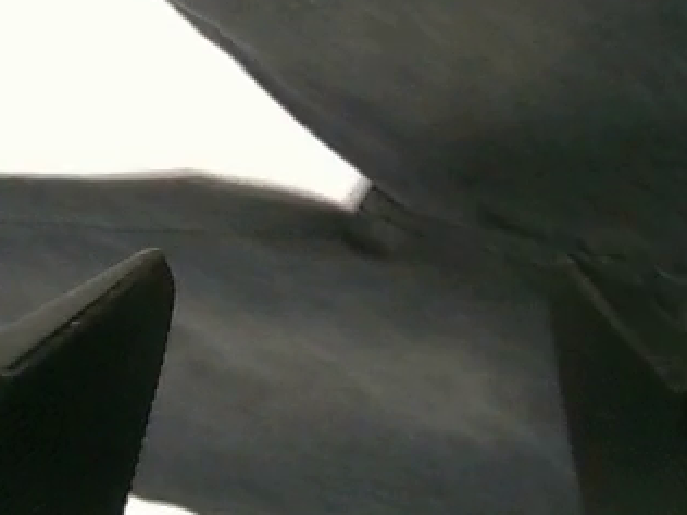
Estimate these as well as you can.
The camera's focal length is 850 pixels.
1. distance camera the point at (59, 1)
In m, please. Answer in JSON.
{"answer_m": 0.304}
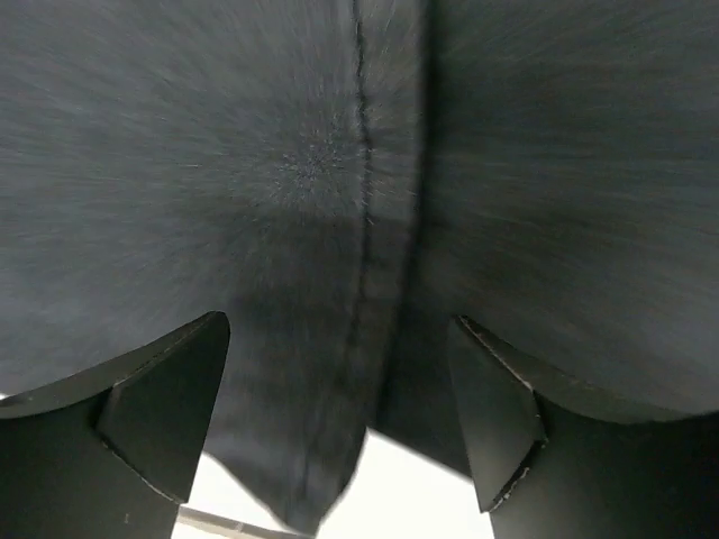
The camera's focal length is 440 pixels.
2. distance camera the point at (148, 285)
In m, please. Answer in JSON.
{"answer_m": 0.181}
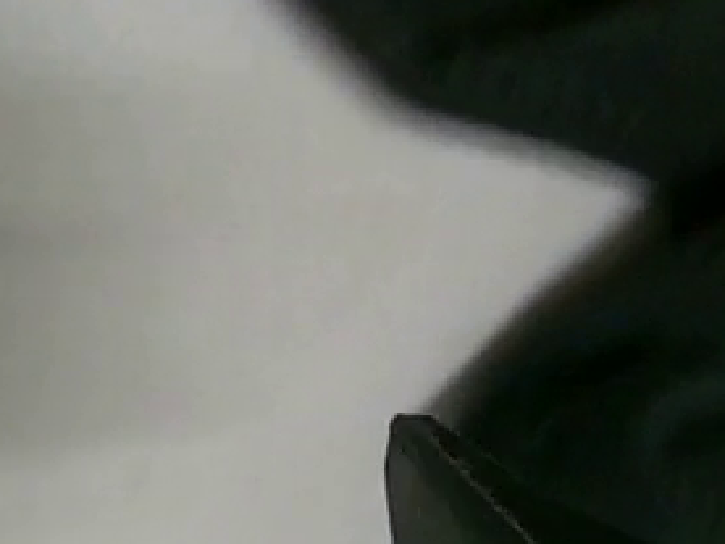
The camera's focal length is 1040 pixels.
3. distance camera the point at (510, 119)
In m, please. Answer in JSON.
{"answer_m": 0.278}
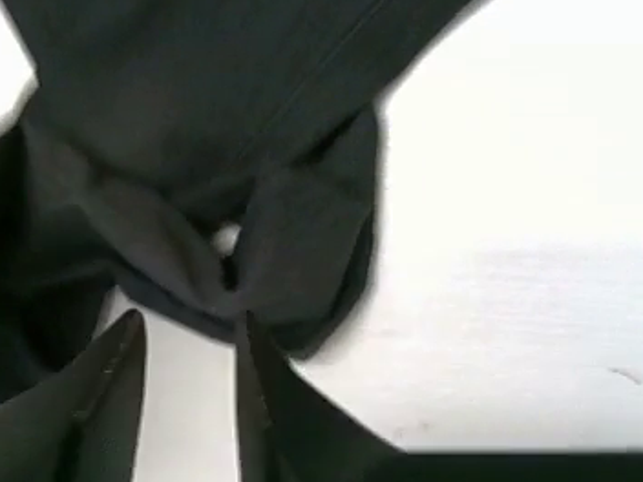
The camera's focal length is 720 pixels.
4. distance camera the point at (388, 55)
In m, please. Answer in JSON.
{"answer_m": 0.373}
